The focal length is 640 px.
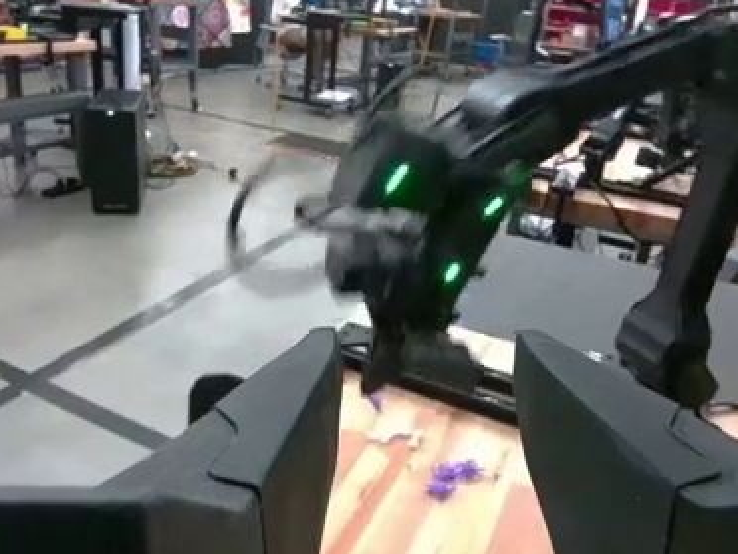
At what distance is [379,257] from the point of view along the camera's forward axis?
0.45 meters

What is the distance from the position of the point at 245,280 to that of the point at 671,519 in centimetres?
277.0

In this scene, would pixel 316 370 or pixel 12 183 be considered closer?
pixel 316 370

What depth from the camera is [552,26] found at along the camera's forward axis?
11.513 ft

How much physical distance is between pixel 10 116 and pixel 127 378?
203.4 centimetres

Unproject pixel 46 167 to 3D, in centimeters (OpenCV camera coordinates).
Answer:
(-191.9, -65.2, 380.8)

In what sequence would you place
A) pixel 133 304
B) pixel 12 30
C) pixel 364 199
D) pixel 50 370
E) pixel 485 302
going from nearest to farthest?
pixel 364 199 → pixel 485 302 → pixel 50 370 → pixel 133 304 → pixel 12 30

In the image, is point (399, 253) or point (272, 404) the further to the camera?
point (399, 253)

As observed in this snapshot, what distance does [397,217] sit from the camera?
1.452ft

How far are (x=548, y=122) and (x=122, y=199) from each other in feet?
11.17

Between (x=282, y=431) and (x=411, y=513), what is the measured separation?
1.857 ft

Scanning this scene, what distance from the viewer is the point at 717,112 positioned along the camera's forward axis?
1.780ft

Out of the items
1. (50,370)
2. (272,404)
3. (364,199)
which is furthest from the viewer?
(50,370)

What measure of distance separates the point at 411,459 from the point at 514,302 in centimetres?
107.6

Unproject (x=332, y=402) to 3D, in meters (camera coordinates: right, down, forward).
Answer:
(-0.005, 0.017, 0.091)

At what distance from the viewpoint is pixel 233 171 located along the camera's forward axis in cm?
435.0

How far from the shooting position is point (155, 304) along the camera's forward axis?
2.66m

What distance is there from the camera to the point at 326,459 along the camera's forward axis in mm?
91

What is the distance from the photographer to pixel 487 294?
1.72m

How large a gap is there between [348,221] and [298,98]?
5.89m

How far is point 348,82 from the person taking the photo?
5.96 metres

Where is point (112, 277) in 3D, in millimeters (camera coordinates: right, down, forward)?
(-1131, -2, 2841)
